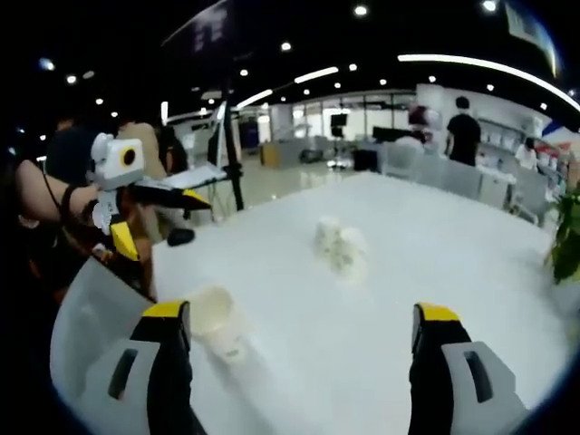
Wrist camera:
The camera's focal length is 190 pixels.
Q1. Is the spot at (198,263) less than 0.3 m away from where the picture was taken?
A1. no

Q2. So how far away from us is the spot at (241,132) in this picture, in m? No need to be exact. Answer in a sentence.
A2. Seen from the camera, the spot at (241,132) lies at a depth of 5.43 m.

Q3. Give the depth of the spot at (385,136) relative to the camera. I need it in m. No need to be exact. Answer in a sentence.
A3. From where the picture was taken, the spot at (385,136) is about 4.53 m away.

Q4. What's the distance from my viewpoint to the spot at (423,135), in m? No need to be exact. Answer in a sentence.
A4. The range from the camera to the spot at (423,135) is 2.15 m.

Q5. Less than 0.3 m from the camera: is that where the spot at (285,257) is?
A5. no

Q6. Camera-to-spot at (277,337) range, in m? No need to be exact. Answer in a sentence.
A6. The distance from the camera to the spot at (277,337) is 0.25 m.

